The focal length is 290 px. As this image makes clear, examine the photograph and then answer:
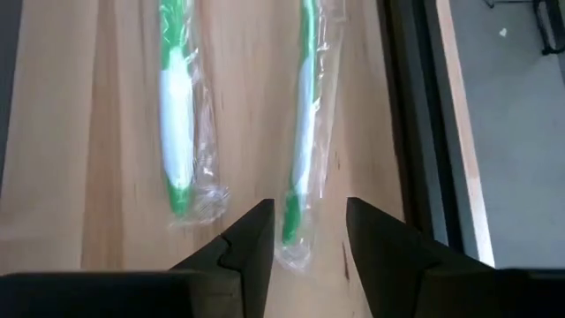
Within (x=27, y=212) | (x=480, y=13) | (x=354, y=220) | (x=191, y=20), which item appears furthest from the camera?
(x=480, y=13)

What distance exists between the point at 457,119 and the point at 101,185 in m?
0.161

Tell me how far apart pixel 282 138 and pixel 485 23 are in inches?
64.12

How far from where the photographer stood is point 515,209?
118.1cm

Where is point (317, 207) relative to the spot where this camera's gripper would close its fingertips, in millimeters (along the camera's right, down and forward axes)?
(3, 4, 24)

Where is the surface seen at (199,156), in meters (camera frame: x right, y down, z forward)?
(-0.040, -0.001, 0.130)

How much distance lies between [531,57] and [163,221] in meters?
1.791

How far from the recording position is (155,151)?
12.7 centimetres

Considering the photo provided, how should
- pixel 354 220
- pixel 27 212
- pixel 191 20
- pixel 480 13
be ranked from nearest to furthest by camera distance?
pixel 354 220 → pixel 27 212 → pixel 191 20 → pixel 480 13

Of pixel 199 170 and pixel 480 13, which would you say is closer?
pixel 199 170

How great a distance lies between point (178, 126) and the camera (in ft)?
0.420

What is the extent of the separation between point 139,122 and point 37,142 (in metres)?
0.042

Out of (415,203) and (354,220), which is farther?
(415,203)

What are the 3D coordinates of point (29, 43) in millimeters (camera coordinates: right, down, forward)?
(-116, -52, 128)

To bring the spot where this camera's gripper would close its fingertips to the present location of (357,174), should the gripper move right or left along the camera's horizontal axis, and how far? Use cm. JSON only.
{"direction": "right", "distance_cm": 2.3}

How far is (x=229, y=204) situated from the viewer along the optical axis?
12.8 cm

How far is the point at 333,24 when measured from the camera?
15.1 centimetres

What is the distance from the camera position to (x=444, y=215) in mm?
127

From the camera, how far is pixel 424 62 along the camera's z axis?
0.456 feet

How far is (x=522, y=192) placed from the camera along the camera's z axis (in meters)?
1.203

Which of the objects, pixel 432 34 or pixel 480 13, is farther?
pixel 480 13

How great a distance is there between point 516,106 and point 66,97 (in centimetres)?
163.3

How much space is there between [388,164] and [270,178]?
5.9 cm

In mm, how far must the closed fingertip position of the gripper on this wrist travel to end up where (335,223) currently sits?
28

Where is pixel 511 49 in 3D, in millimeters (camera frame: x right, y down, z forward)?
(1049, -511, 1329)

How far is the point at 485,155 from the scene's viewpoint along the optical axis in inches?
47.53

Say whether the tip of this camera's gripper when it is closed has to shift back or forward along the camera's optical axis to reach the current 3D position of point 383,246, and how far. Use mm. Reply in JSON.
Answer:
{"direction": "back", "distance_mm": 35}
